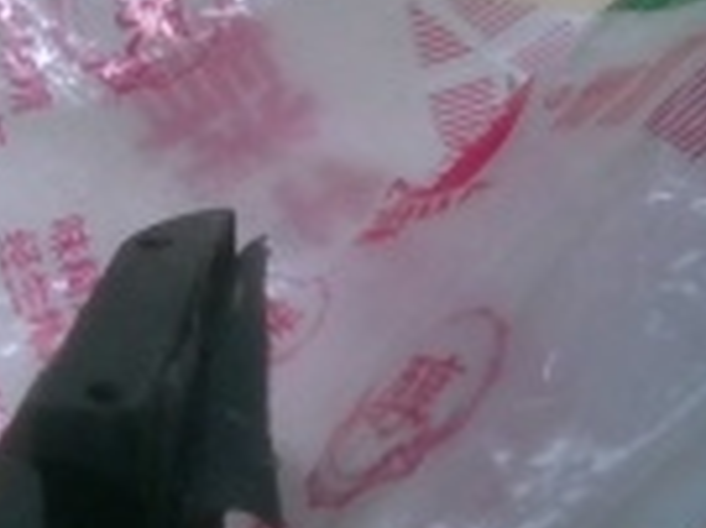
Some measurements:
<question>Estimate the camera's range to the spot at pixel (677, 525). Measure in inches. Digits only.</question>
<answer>2.8</answer>
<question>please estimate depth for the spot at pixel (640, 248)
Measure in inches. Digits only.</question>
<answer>3.4</answer>
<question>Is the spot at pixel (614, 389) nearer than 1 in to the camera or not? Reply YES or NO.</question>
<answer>NO.</answer>
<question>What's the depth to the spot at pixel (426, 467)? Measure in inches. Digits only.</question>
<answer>3.1</answer>
